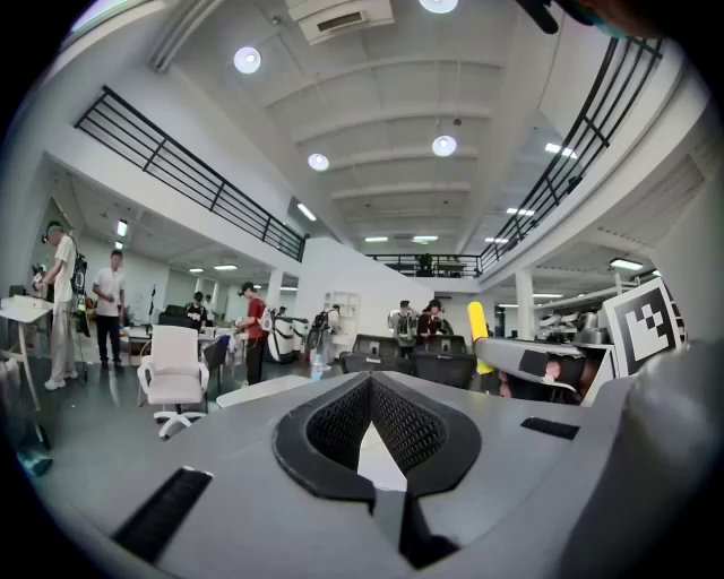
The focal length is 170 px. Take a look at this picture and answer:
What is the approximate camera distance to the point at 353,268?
4464 mm

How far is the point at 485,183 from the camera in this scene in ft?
12.767

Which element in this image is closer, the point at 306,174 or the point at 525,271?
the point at 525,271

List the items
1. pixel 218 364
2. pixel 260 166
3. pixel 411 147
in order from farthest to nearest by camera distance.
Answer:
pixel 411 147, pixel 260 166, pixel 218 364

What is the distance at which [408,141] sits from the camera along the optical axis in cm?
371.8

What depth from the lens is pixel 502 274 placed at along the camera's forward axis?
3606mm

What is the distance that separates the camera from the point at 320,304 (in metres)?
4.369

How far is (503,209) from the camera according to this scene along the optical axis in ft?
15.031

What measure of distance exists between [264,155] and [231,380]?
497.6 cm

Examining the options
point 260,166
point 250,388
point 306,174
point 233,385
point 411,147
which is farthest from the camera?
point 306,174

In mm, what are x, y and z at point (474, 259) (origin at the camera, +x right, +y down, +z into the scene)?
(3746, -1029, 5279)

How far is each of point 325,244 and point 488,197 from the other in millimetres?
5010

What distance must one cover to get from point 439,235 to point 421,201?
209.7 cm

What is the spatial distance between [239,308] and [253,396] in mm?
5558

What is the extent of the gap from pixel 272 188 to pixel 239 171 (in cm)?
103.9

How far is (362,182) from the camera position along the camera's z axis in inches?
206.48

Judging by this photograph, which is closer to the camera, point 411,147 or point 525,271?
point 525,271

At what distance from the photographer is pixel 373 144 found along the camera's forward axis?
153.69 inches

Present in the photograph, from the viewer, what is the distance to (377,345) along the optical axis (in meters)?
1.076

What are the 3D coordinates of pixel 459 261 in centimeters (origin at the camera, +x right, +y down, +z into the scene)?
(316.2, -92.8, 529.7)

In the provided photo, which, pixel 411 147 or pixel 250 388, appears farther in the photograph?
pixel 411 147

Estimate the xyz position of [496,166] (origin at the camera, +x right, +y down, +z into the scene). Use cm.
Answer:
(338.2, -319.3, 322.7)

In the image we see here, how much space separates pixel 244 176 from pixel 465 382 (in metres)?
5.229
